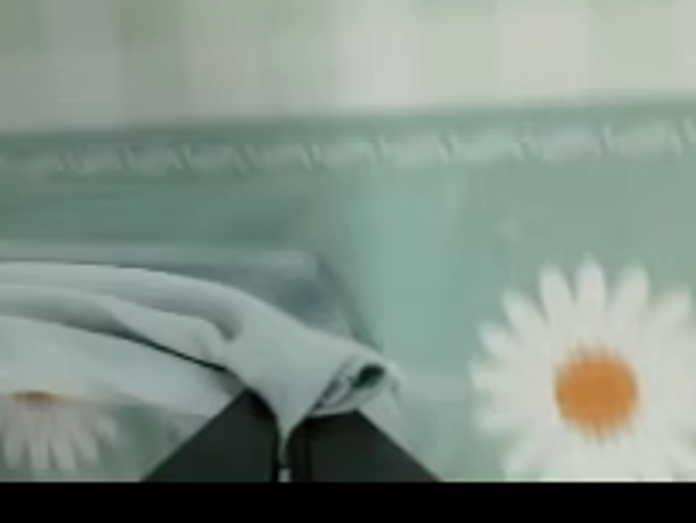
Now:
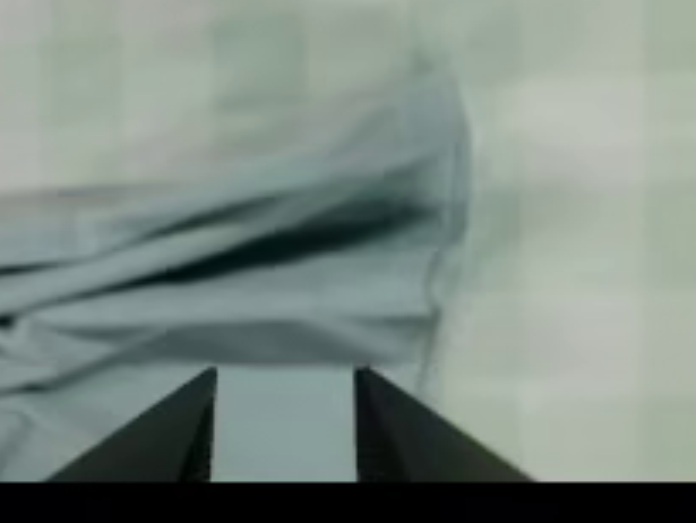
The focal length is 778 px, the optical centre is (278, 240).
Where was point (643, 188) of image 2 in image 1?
out of view
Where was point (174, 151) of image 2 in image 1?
out of view
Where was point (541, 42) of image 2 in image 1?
out of view
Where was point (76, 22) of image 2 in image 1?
out of view
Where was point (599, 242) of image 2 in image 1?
out of view
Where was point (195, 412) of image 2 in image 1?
on the gripper
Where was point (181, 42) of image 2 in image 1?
out of view
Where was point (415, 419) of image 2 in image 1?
on the gripper
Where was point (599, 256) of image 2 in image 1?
out of view
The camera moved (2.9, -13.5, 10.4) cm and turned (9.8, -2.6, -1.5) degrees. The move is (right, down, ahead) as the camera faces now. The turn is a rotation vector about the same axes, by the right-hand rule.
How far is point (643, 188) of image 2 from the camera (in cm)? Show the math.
Match in image 1: out of view, so can't triangulate
Depth by eye ≈ 26.6 cm
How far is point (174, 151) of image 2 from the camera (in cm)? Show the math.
Match in image 1: out of view, so can't triangulate
Depth by eye ≈ 31.6 cm
